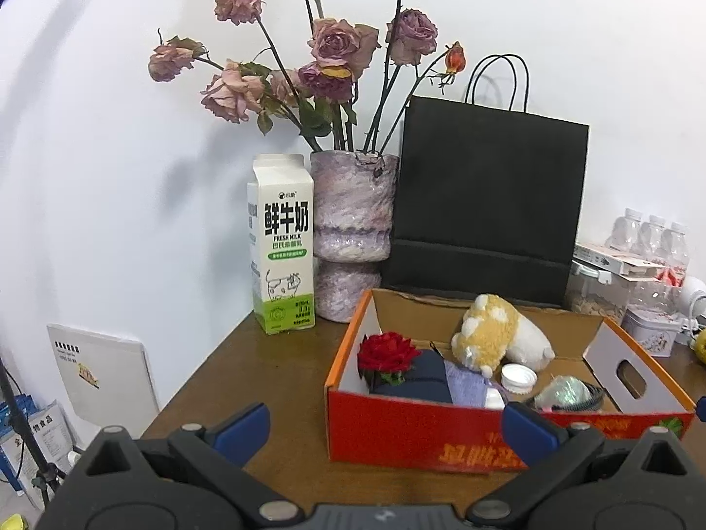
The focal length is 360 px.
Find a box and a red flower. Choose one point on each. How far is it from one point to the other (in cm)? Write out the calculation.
Box: pixel (368, 429), depth ≈ 25.3 cm
Red flower: pixel (387, 353), depth ≈ 33.0 cm
Difference in the image plane ≈ 5.0 cm
Depth difference = 33.0 − 25.3 = 7.7 cm
Distance = √(difference in the image plane² + depth difference²) = √(5.0² + 7.7²) = 9.2 cm
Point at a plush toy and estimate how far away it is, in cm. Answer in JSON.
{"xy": [495, 331], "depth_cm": 37.8}
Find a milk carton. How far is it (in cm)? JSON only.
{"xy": [282, 192], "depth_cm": 41.2}
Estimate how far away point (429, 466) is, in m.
0.265
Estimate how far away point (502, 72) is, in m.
0.470
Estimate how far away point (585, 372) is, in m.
0.430
